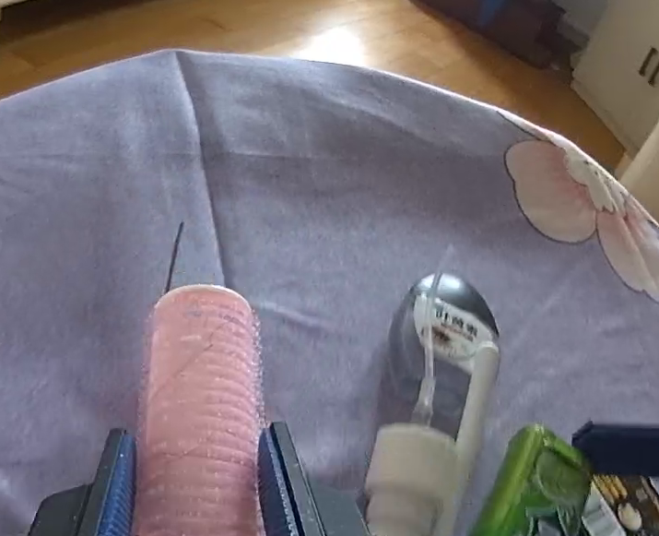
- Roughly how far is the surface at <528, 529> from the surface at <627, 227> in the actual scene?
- 22 cm
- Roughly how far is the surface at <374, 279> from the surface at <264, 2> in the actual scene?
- 187 cm
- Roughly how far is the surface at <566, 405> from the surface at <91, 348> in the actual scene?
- 16 cm
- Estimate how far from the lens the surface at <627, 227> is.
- 29 cm
